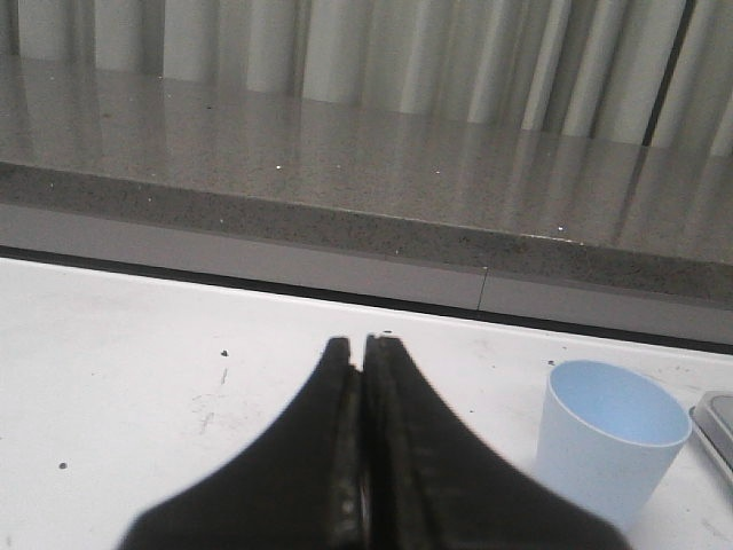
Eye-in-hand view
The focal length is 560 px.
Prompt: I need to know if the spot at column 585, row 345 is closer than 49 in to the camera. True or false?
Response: True

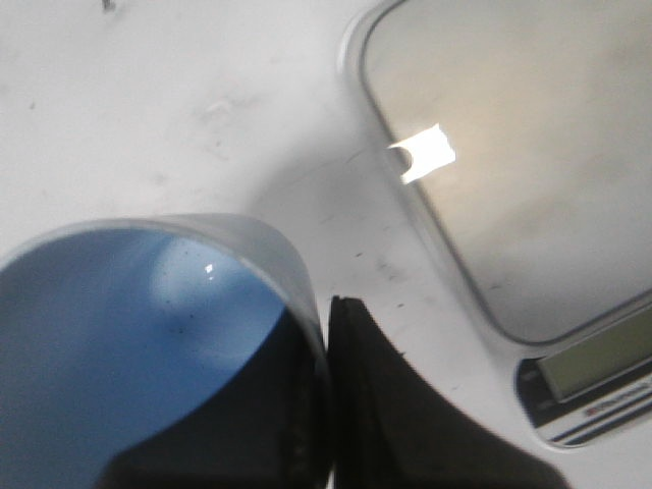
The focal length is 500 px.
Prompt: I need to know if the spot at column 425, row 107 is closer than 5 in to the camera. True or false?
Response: False

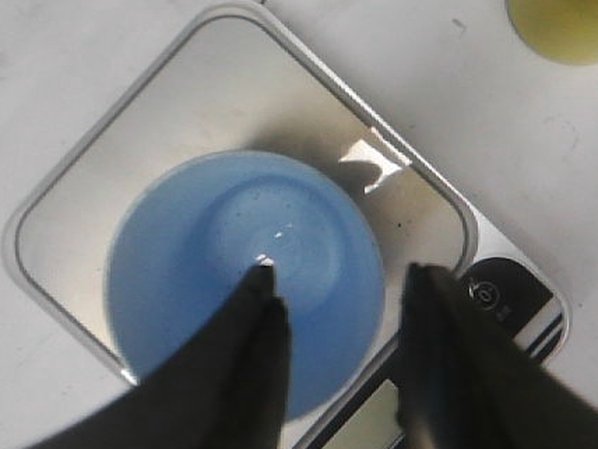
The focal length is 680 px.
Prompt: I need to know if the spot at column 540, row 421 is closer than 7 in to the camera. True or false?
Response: True

